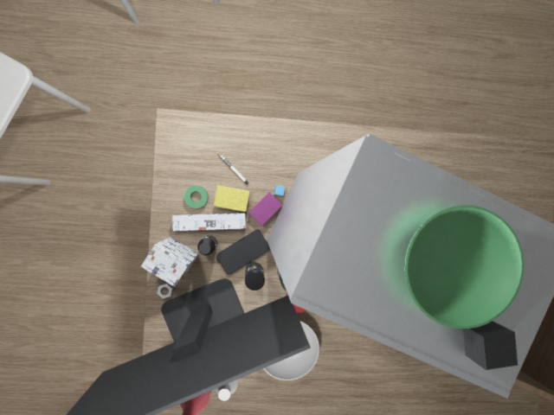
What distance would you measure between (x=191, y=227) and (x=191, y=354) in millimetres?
353

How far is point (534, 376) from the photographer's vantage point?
1.876ft

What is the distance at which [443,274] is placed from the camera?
1.438ft

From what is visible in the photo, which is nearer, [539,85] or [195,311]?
[195,311]

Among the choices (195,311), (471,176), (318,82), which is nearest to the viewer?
(195,311)

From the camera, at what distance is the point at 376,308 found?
0.437 m

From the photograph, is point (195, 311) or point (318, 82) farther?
point (318, 82)

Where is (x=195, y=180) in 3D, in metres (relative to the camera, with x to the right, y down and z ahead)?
(-0.240, -0.080, 1.032)

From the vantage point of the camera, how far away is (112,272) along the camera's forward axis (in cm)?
163.9

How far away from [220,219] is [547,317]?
2.481 feet

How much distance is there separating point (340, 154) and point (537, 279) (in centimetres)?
30.6

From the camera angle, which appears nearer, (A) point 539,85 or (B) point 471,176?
(B) point 471,176

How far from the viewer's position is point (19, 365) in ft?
5.308

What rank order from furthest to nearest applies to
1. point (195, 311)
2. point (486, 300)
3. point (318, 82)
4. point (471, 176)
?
point (318, 82) → point (471, 176) → point (195, 311) → point (486, 300)

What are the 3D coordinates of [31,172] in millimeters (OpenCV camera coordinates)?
(-1117, -160, 1601)

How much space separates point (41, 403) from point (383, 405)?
5.075ft

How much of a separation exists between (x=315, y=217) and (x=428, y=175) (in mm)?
159

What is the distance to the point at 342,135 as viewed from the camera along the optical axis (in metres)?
1.061

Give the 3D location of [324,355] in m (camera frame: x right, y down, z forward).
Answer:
(0.144, 0.453, 1.073)

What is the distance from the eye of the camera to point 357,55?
1700 mm

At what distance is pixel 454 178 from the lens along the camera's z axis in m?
0.440

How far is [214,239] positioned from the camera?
997 millimetres

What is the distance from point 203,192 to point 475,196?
73.6 centimetres
